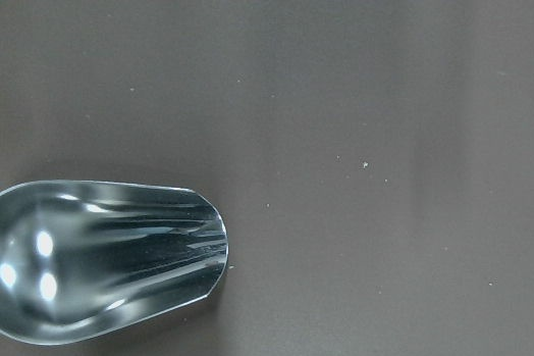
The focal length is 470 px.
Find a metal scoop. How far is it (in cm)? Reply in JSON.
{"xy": [100, 257], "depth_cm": 29.7}
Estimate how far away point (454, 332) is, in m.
0.329
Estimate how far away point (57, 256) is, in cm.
29.1
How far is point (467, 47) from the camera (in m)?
0.311
